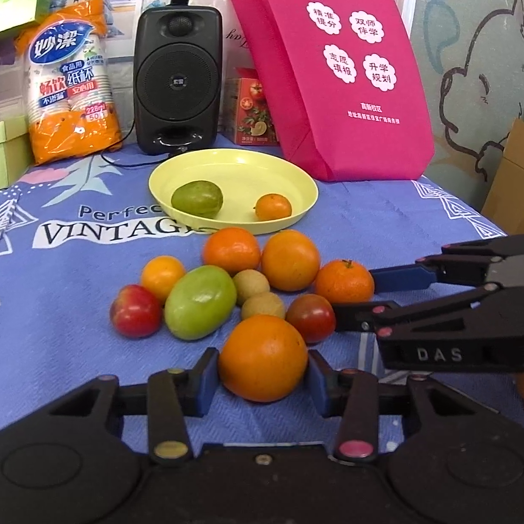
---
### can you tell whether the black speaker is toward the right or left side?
left

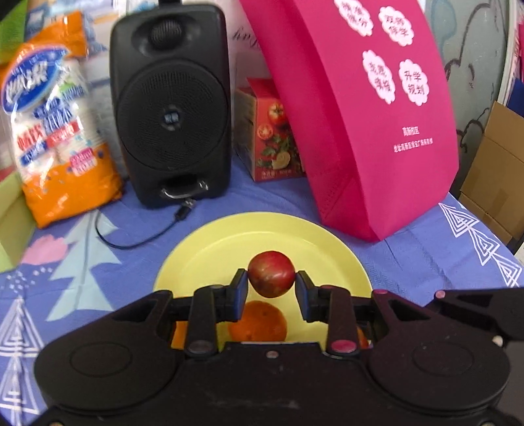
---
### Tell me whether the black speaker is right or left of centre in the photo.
left

